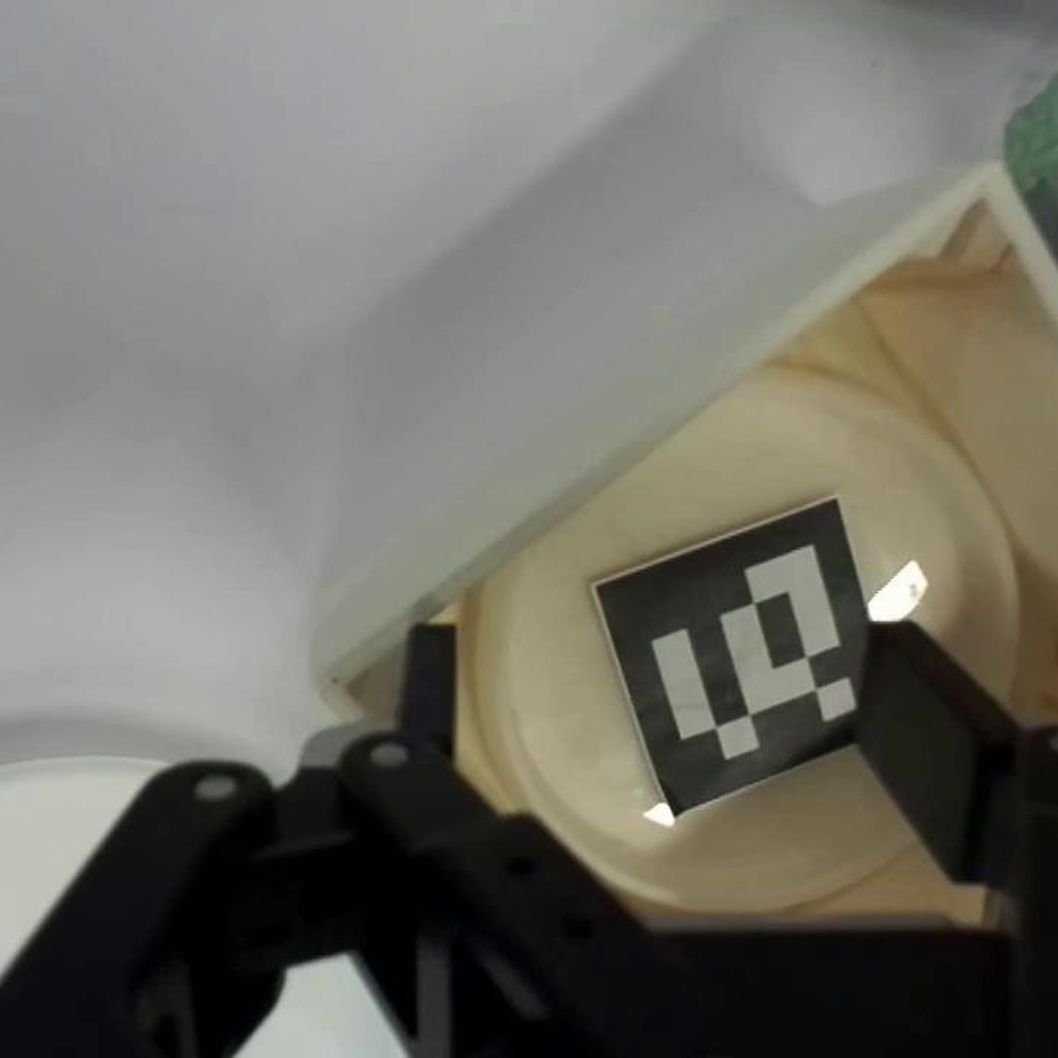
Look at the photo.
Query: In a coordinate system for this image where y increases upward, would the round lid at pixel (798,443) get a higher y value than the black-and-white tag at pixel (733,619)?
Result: yes
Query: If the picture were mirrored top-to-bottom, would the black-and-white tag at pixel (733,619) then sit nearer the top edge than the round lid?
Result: yes
